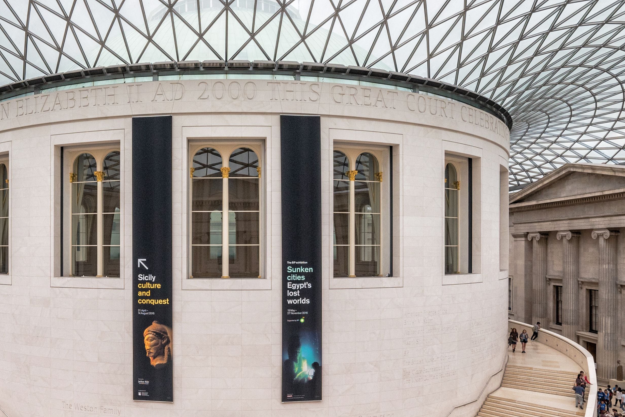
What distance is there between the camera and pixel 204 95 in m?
19.7

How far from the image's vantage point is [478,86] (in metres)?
27.6

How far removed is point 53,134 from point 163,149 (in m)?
5.33

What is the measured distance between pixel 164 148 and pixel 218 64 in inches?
164

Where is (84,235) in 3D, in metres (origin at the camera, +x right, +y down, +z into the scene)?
(-9.98, 1.19, 20.42)

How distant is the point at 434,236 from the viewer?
903 inches

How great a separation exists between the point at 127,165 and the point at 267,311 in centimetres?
806

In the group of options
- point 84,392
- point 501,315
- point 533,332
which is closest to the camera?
point 84,392

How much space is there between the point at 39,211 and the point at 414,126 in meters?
16.4

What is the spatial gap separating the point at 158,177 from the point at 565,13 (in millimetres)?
20081

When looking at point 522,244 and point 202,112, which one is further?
point 522,244

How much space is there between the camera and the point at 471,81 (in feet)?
90.2

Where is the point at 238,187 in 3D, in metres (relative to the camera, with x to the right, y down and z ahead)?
(-3.39, -0.84, 21.62)

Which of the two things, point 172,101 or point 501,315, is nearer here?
point 172,101

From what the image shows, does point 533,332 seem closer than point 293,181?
No

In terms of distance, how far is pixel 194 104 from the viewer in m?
19.6

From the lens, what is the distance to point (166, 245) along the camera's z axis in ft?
61.2

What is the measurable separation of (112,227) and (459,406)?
17.3m

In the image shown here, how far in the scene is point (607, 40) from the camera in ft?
97.7

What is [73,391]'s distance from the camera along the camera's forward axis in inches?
727

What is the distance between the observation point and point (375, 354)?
2068 cm

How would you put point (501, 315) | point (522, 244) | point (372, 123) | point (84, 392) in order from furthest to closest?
point (522, 244) > point (501, 315) > point (372, 123) > point (84, 392)

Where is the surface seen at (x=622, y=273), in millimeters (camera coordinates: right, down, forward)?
(20822, 4790, 38546)
